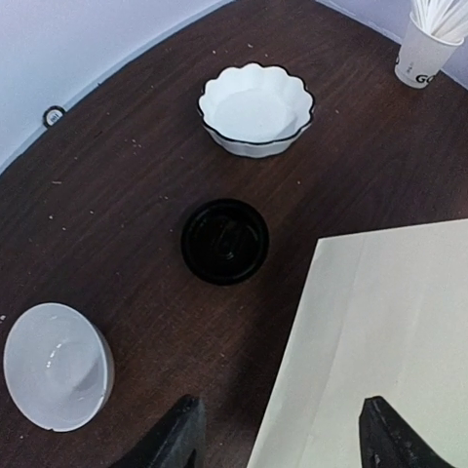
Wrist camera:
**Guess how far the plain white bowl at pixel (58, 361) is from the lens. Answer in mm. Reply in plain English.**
The camera's distance to the plain white bowl at pixel (58, 361) comes out to 266 mm.

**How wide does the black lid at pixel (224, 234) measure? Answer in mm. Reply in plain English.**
The true width of the black lid at pixel (224, 234) is 88 mm.

